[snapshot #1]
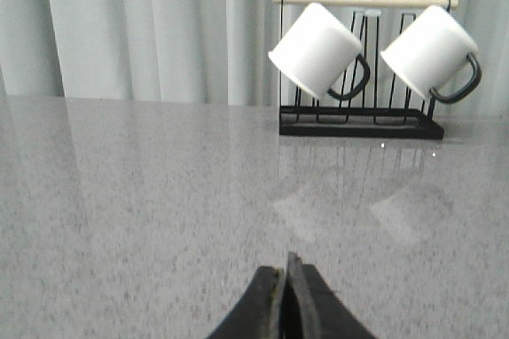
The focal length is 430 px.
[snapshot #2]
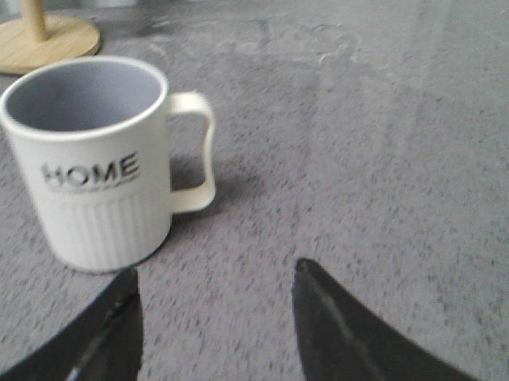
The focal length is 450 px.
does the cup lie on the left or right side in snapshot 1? right
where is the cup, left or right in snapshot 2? left
